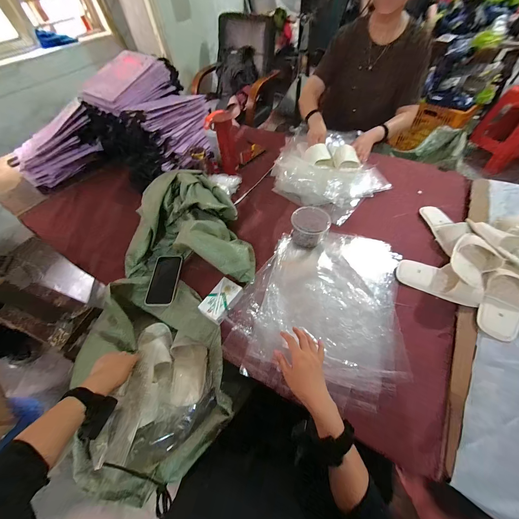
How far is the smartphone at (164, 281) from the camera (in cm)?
67.4
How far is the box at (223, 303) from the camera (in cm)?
59.8
